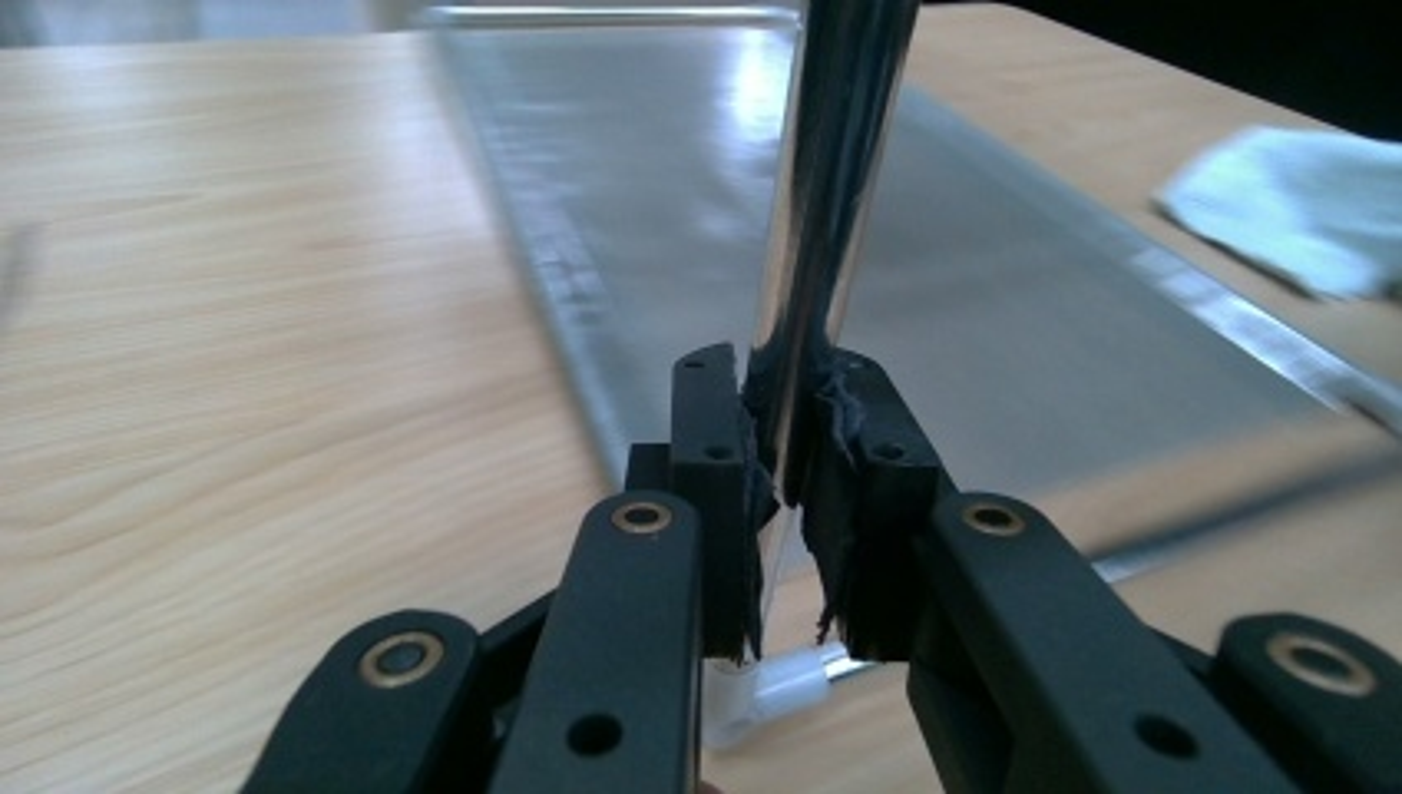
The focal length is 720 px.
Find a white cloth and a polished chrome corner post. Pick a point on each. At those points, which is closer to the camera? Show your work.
White cloth: at (1287, 193), depth ≈ 36.2 cm
Polished chrome corner post: at (854, 38), depth ≈ 6.8 cm
Compare the depths: 6.8 < 36.2
Closer to the camera: polished chrome corner post
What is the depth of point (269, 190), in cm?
28.5
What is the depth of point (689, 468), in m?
0.08
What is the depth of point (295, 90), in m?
0.36
